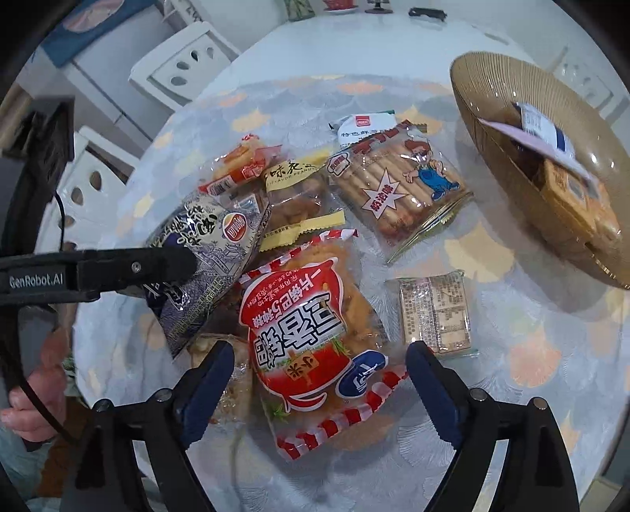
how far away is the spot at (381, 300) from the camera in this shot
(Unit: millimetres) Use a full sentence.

From the lens, the spot at (381, 300) is about 151 mm away.

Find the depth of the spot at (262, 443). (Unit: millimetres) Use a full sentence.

The spot at (262, 443) is at a depth of 142 mm.

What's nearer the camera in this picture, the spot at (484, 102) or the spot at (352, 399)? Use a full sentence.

Comparing the spot at (484, 102) with the spot at (352, 399), the nearer to the camera is the spot at (352, 399).

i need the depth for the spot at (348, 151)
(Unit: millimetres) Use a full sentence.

The distance from the camera to the spot at (348, 151) comes out to 145 mm.

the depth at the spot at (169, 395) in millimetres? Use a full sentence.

The spot at (169, 395) has a depth from the camera of 65 mm.

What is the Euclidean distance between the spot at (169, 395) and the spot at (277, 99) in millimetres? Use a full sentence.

Between the spot at (169, 395) and the spot at (277, 99), the distance is 324 mm.

